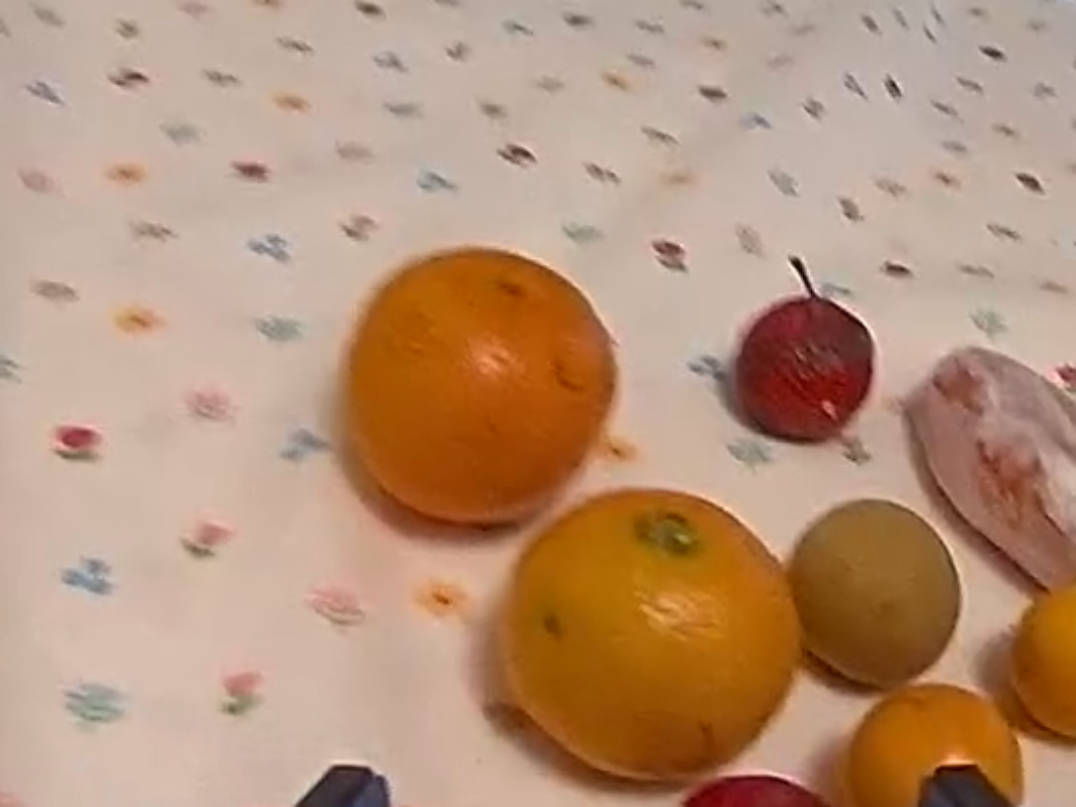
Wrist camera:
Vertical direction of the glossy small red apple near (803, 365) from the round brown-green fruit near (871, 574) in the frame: up
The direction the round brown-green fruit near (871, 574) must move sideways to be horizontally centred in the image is left.
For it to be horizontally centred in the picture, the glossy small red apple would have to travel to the left.
